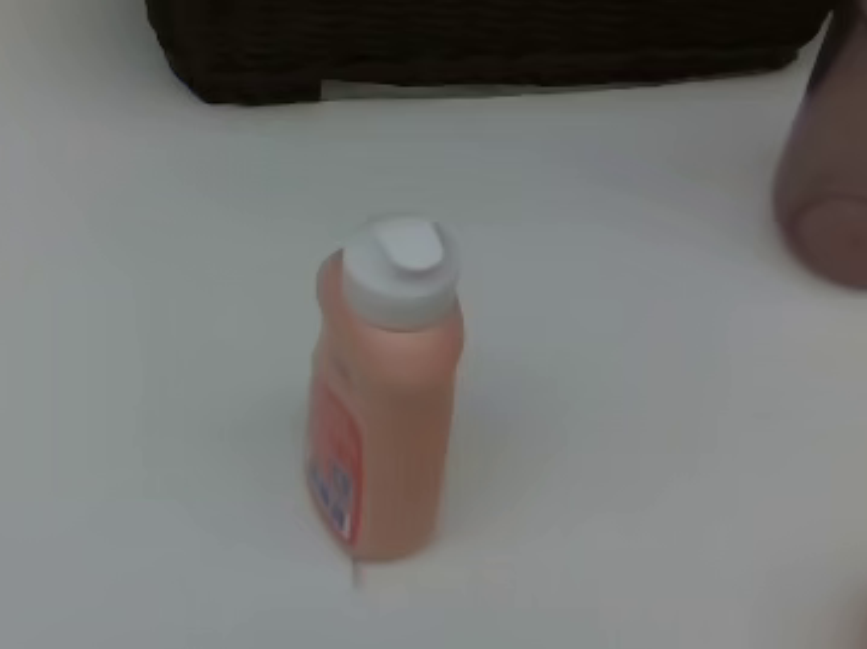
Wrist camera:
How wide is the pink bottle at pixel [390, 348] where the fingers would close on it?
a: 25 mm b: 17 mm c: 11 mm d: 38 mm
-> d
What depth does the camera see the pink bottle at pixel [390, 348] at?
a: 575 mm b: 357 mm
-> b
